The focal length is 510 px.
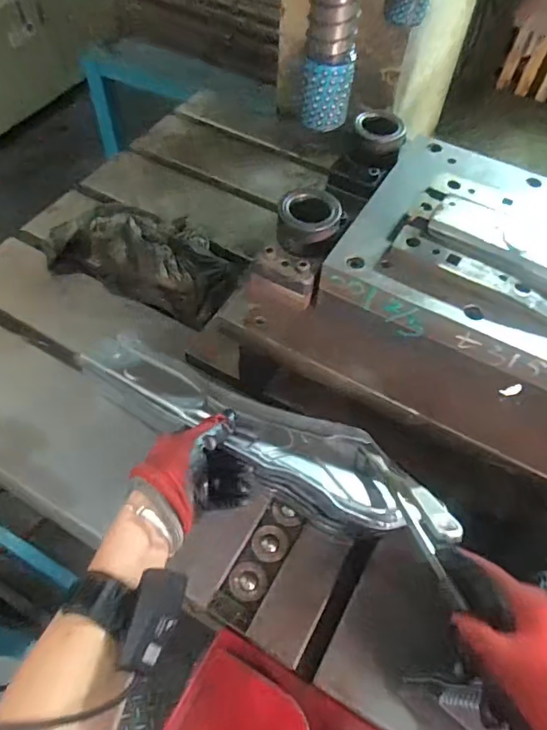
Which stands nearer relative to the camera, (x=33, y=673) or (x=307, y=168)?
(x=33, y=673)

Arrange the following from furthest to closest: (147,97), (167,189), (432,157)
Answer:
(147,97)
(167,189)
(432,157)

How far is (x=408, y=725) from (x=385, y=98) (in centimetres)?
95.5

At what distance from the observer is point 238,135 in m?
1.067

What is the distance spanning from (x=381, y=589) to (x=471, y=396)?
246 millimetres

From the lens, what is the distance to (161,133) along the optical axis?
42.22 inches

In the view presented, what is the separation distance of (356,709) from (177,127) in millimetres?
1059

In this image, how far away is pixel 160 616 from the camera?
0.373 meters

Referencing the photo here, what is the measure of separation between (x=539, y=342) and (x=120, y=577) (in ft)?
1.446

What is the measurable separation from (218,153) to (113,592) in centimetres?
88.3

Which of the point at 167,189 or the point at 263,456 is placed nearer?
the point at 263,456

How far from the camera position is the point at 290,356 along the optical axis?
579mm

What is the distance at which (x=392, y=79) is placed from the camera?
0.938 m

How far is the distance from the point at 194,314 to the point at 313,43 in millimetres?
438

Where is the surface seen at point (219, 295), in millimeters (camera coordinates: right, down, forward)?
(-84, -109, 808)

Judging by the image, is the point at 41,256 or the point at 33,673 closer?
the point at 33,673

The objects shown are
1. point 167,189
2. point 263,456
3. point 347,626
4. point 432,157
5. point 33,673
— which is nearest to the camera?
point 33,673

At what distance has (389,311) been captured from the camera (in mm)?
557

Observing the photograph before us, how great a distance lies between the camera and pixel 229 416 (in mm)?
529

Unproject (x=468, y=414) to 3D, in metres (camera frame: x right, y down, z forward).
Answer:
(0.217, 0.055, 0.573)

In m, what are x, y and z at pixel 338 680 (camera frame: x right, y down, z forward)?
(0.070, 0.338, 0.549)

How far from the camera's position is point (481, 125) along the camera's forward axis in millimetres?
1518

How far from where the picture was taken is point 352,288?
56.1 cm
